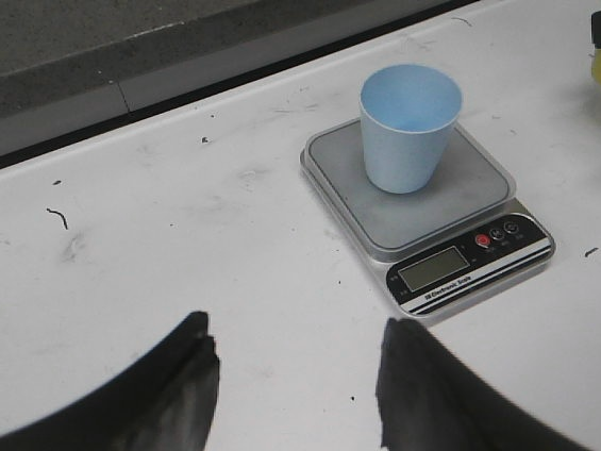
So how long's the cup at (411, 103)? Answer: Looks like 10 cm.
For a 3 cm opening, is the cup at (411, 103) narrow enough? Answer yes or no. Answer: No
